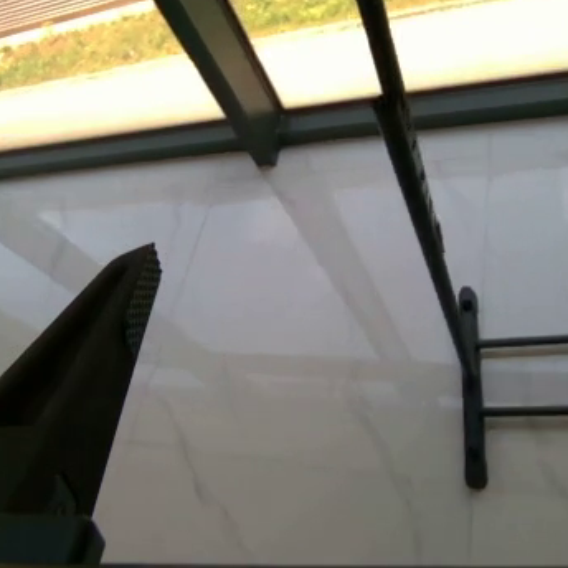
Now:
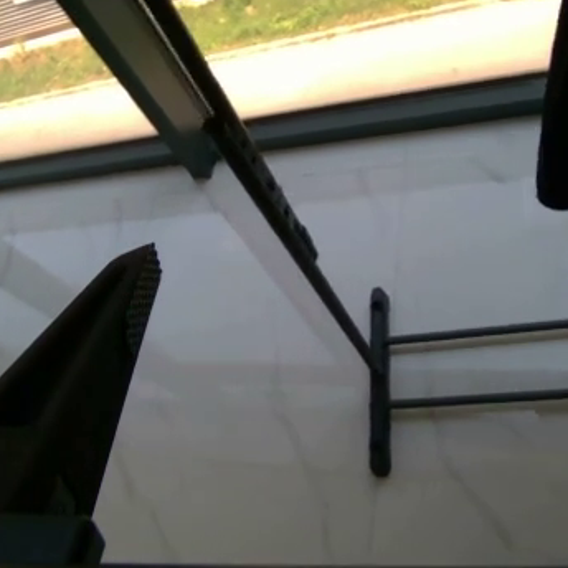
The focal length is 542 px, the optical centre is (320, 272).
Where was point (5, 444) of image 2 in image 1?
on the gripper
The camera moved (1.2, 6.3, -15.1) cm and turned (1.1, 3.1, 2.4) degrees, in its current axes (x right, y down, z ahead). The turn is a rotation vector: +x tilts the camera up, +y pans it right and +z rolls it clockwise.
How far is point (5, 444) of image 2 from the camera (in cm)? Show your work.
In image 1: it moves with the camera, so can't triangulate
Estimated depth ≈ 12.7 cm
